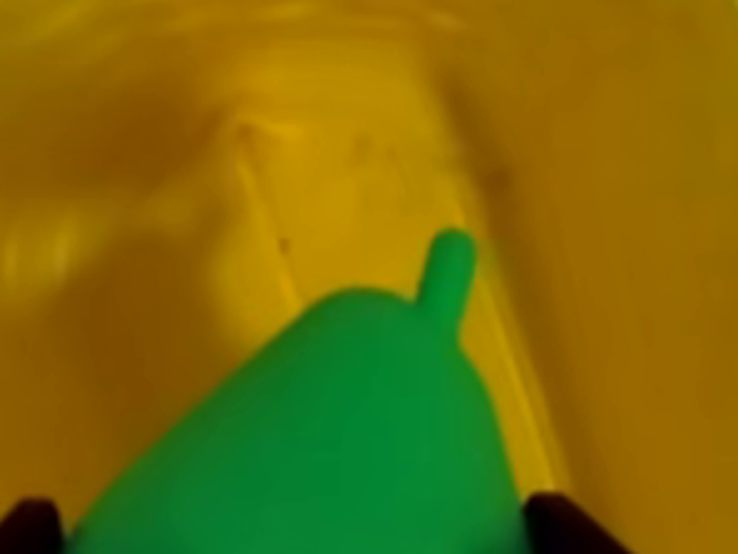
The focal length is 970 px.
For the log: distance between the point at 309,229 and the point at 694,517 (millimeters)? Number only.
122
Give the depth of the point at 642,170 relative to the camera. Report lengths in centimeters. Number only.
20.2
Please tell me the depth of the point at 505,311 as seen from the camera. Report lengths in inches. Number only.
10.0
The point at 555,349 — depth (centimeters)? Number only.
25.1
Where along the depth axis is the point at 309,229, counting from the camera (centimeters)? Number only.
25.1
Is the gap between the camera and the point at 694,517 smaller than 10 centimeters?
No.
